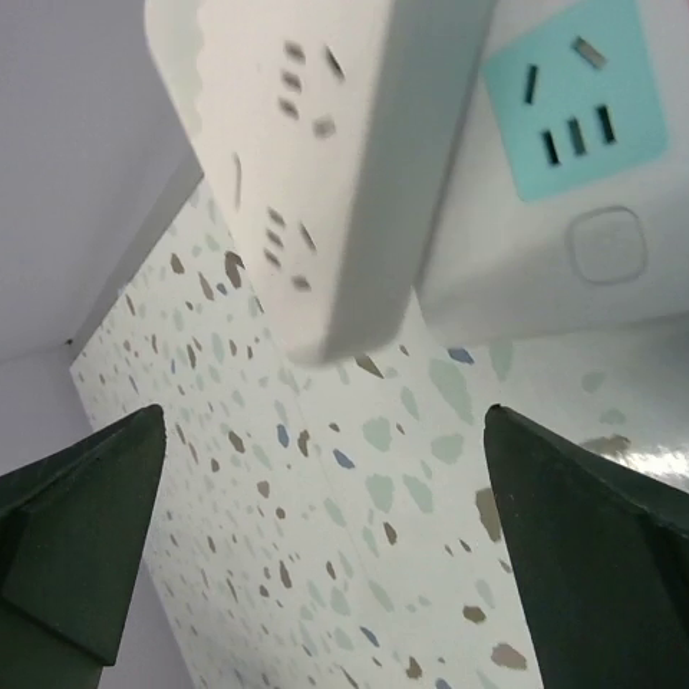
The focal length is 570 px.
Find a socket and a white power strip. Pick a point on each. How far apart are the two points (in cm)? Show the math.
Socket: at (573, 94), depth ≈ 11.4 cm
White power strip: at (306, 172), depth ≈ 13.2 cm
Offset across the image ≈ 5.6 cm
Depth offset = 13.2 - 11.4 = 1.8 cm
Straight-line distance = √(offset across the image² + depth offset²) = √(5.6² + 1.8²) = 5.9 cm
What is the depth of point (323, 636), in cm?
37.9
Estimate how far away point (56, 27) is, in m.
0.196
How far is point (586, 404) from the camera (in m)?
0.168
